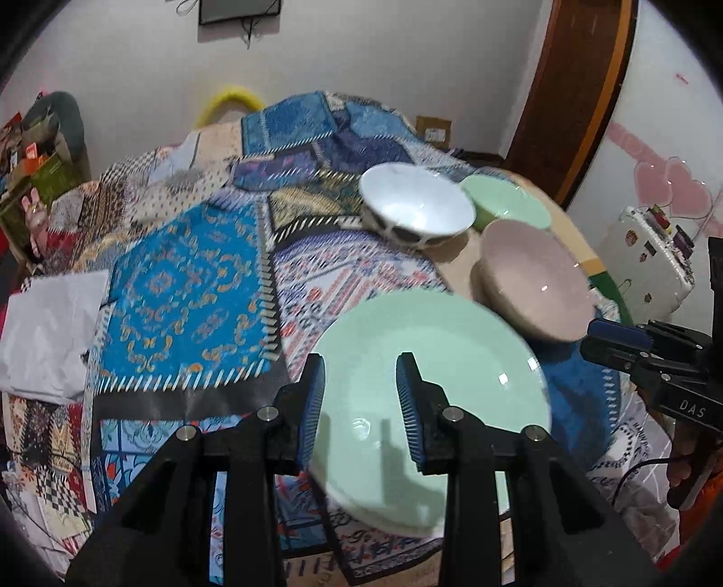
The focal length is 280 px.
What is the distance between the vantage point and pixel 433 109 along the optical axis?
1571 millimetres

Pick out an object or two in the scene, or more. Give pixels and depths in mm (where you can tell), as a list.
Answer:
- mint-green plate (434, 357): 215 mm
- white case (650, 262)
- white sheet (49, 334)
- pink bowl (533, 280): 296 mm
- patchwork cloth (190, 289): 257 mm
- green bowl (506, 199): 394 mm

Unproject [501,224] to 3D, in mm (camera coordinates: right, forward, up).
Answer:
(156, 278, 75)

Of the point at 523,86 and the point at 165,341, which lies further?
the point at 523,86

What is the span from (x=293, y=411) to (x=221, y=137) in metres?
0.819

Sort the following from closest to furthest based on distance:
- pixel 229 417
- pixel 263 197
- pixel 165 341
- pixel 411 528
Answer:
pixel 411 528
pixel 229 417
pixel 165 341
pixel 263 197

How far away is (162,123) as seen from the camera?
3.238ft

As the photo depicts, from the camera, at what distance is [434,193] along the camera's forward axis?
36.1cm

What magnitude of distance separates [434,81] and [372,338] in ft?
6.206

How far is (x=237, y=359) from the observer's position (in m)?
0.217

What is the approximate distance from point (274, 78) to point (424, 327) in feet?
5.036

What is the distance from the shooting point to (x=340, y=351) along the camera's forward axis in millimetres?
203

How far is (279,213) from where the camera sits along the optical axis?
33.8 centimetres

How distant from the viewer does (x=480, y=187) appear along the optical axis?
0.391 meters

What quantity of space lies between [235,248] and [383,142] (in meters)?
0.449

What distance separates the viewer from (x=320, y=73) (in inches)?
45.76

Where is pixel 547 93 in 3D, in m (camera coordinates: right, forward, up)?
(1.405, 1.339, 1.511)

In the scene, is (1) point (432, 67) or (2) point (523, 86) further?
(2) point (523, 86)
